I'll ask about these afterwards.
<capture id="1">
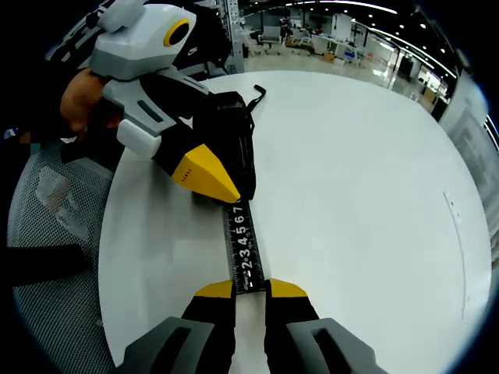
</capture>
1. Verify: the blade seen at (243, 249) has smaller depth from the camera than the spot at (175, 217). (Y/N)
Y.
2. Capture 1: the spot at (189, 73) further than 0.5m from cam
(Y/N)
Y.
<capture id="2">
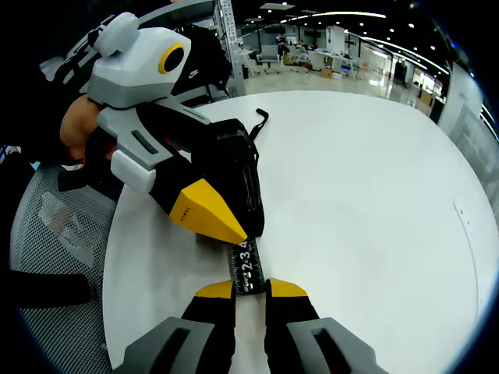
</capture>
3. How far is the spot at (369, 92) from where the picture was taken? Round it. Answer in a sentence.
The distance from the camera to the spot at (369, 92) is 2.16m.
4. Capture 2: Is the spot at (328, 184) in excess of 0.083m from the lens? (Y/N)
Y.
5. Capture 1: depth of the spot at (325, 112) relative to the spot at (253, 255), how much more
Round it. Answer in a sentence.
The spot at (325, 112) is more remote from the camera than the spot at (253, 255) by 0.10m.
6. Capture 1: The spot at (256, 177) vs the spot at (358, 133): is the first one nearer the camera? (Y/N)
Y.
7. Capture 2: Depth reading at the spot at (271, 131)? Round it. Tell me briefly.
The spot at (271, 131) is at a depth of 0.23m.
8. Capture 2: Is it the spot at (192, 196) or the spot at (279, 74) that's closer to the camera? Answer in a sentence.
The spot at (192, 196) and the spot at (279, 74) differ in depth, and the closer of them is the spot at (192, 196).
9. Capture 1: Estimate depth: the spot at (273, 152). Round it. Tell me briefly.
The spot at (273, 152) appears at a camera distance of 0.18m.
